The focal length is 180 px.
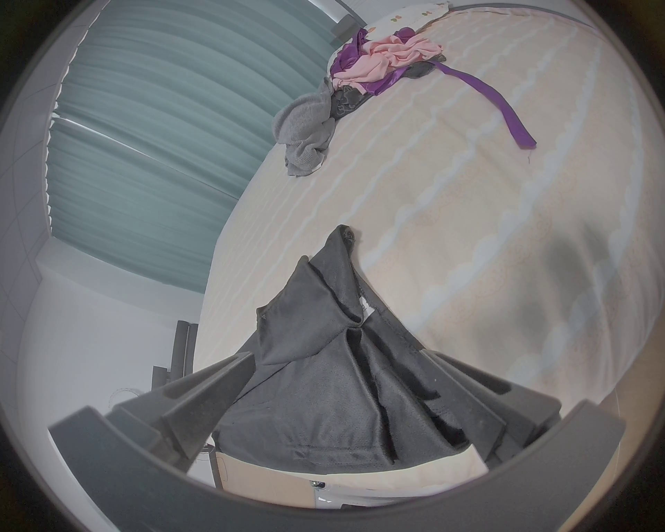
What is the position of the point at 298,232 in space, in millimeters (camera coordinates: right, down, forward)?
(-59, -59, 311)

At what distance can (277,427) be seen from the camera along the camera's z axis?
177 mm

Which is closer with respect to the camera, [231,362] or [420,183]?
[231,362]

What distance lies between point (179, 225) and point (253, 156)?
3.326 feet

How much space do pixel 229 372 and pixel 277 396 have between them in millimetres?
195

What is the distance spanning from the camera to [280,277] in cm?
30.7

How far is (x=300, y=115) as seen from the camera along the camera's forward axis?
334 millimetres

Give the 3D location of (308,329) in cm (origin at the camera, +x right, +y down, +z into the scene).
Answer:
(-2.8, 7.5, 20.4)

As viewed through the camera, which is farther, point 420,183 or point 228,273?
point 228,273

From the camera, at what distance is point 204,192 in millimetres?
1313

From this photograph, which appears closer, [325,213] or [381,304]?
[381,304]

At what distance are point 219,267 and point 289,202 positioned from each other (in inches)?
26.97

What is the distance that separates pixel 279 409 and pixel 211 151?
5.510ft

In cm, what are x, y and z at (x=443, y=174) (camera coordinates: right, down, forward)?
(10.6, -8.8, 14.4)

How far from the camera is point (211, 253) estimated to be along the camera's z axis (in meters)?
1.80

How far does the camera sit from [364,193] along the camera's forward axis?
220 millimetres

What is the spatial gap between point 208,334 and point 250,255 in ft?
1.43

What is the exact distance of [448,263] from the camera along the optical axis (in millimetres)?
123

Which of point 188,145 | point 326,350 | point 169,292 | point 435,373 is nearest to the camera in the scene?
point 435,373

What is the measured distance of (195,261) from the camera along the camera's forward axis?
1.81 metres

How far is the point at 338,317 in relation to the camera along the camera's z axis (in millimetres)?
172

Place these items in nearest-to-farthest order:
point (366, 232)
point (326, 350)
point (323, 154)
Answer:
point (326, 350), point (366, 232), point (323, 154)

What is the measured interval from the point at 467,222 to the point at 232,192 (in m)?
1.74
